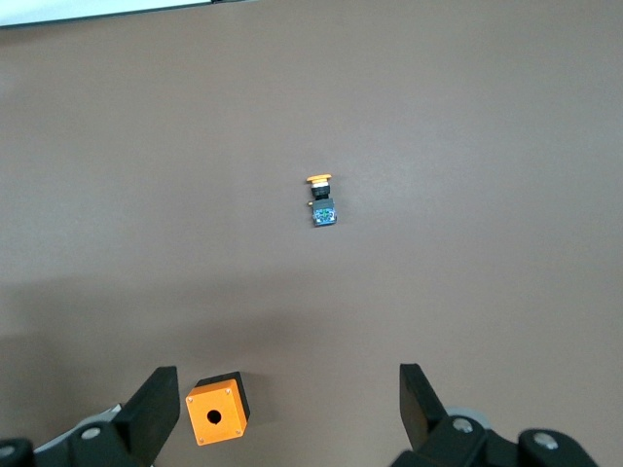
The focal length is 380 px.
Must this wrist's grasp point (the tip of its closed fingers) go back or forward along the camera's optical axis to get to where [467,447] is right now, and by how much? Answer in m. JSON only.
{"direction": "back", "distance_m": 0.068}

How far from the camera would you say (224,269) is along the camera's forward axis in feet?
2.018

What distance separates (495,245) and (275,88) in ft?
1.421

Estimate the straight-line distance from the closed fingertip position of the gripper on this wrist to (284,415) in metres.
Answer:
0.521

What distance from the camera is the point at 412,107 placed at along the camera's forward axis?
0.595m

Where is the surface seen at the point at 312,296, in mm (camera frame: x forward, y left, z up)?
(613, 1, -99)

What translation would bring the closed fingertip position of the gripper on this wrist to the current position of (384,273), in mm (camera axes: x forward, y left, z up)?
(445, -124, -3)

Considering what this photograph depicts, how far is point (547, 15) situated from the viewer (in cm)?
58.3

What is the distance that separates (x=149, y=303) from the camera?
2.036ft

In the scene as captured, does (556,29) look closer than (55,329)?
Yes

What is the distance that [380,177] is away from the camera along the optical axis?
602mm

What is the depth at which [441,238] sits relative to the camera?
60.4 cm

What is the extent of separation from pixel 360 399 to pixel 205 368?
0.857 ft

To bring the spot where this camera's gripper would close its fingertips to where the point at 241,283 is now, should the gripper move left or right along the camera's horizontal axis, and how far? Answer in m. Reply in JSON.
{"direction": "left", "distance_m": 0.107}

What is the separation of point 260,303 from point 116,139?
356mm

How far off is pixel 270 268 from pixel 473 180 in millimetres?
355

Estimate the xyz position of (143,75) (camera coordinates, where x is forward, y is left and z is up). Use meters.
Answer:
(0.604, 0.275, 0.258)

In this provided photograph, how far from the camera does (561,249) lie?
0.599m

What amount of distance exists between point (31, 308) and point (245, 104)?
494 millimetres

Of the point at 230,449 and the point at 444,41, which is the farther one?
the point at 230,449

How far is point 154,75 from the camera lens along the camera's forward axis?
60.4cm

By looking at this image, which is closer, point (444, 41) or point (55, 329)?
point (444, 41)

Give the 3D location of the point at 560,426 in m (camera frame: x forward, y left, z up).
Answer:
(0.613, -0.405, -0.315)

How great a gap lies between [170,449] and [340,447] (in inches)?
11.23

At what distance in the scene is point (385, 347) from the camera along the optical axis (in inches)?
24.18
